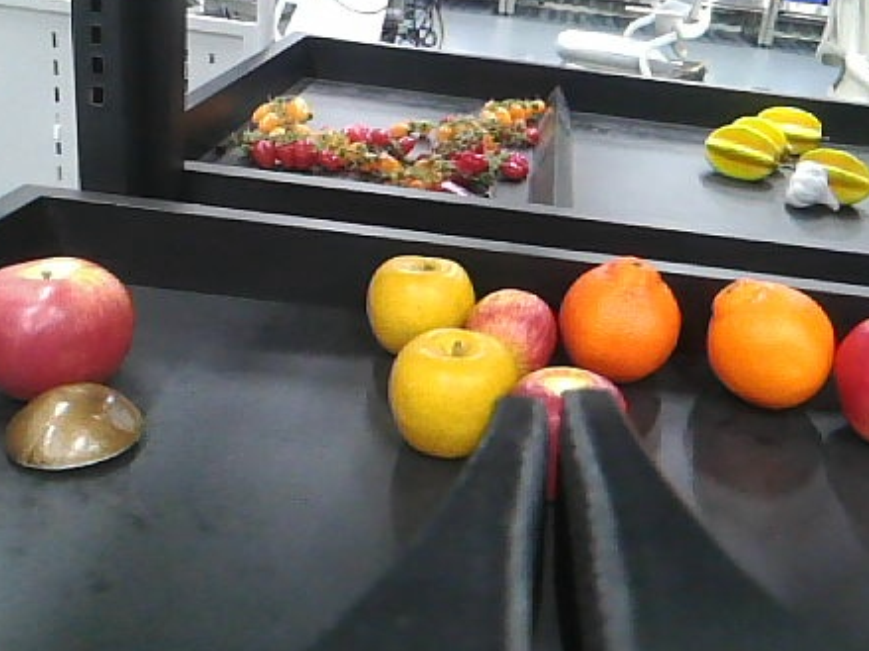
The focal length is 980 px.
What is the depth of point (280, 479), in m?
0.576
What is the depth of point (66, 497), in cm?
53.2
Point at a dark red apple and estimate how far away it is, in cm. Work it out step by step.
Location: (50, 323)
Edges: (36, 259), (65, 382)
Apparent size = √((65 − 36)² + (382 − 259)²) = 126 px
True size ≈ 8.2 cm
Distance = focal length × true size ÷ apparent size = 980 × 8.2 ÷ 126 = 63.8 cm
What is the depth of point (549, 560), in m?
0.102
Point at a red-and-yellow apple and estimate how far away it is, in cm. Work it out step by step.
Location: (517, 315)
Edges: (484, 296), (552, 354)
Apparent size = √((552 − 484)² + (354 − 296)²) = 89 px
True size ≈ 6.5 cm
Distance = focal length × true size ÷ apparent size = 980 × 6.5 ÷ 89 = 71.6 cm
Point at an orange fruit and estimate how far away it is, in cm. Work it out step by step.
Location: (618, 313)
Edges: (592, 268), (645, 374)
Apparent size = √((645 − 592)² + (374 − 268)²) = 119 px
True size ≈ 8.8 cm
Distance = focal length × true size ÷ apparent size = 980 × 8.8 ÷ 119 = 72.5 cm
